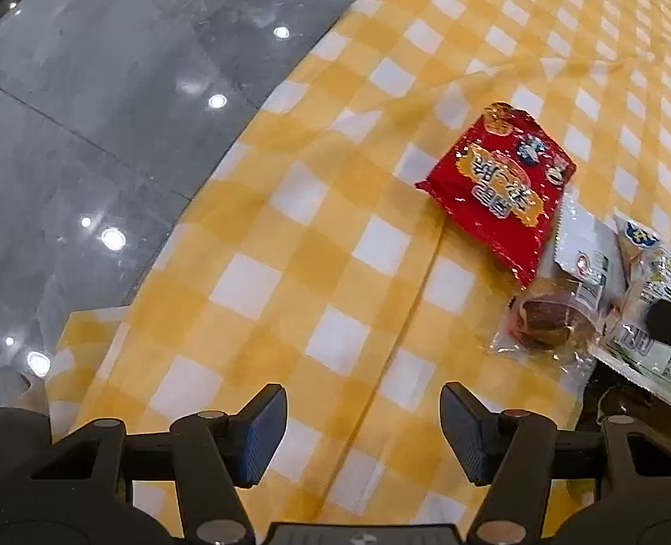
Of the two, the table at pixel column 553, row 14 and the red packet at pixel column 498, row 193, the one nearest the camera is the red packet.
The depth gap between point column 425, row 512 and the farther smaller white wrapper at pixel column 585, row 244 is 5.3 cm.
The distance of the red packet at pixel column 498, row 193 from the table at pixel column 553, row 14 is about 29.4 cm.
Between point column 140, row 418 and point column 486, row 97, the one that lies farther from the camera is point column 486, row 97.
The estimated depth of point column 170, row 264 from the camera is 23.3 cm.
